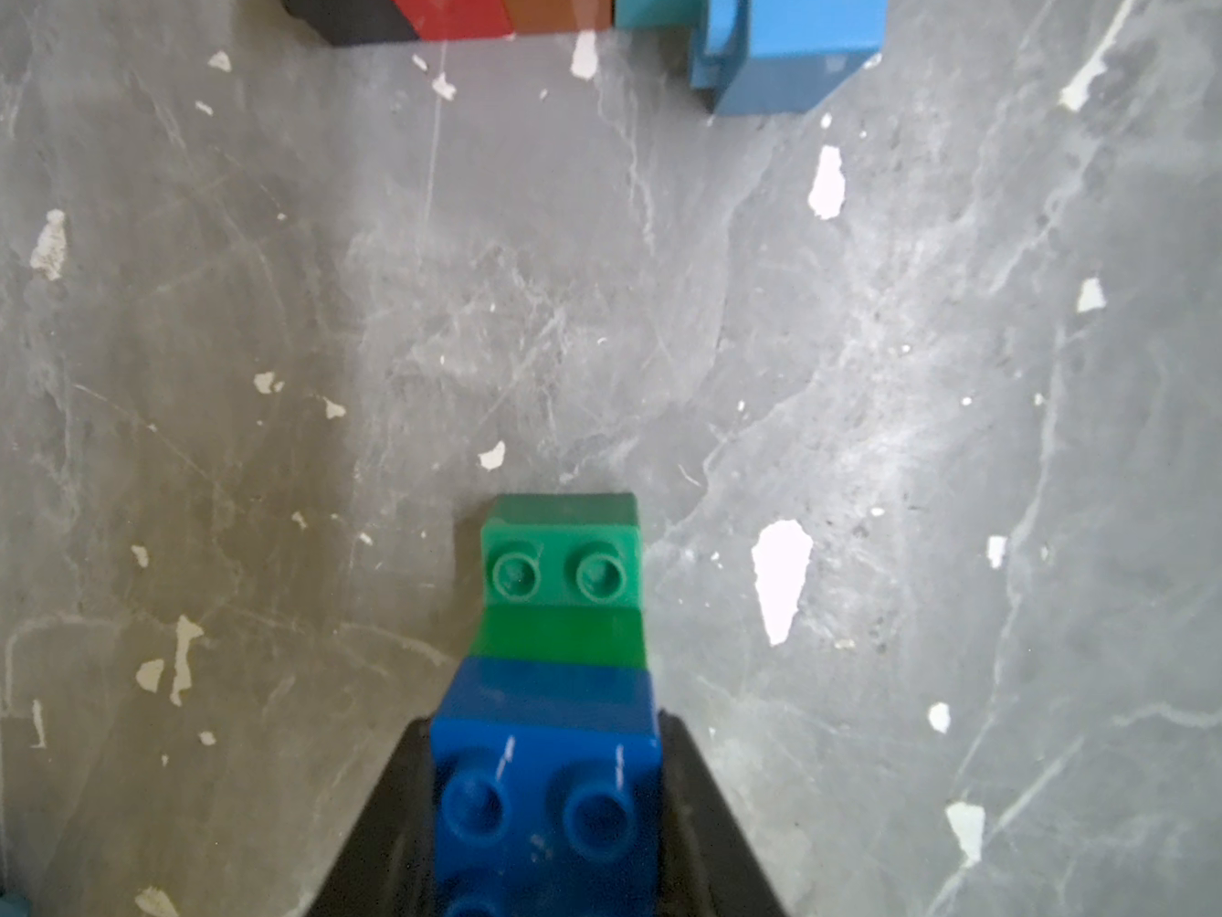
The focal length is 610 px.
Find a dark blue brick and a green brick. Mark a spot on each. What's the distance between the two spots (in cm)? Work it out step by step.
Dark blue brick: at (543, 825), depth ≈ 8.0 cm
Green brick: at (563, 578), depth ≈ 11.6 cm
Offset across the image ≈ 2.2 cm
Depth offset = 11.6 - 8.0 = 3.6 cm
Total distance = sqrt(offset across the image^2 + depth offset^2) = sqrt(2.2^2 + 3.6^2) = 4.2 cm
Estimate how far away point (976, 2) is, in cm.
11.3
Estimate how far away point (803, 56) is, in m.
0.091
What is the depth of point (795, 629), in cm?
13.6
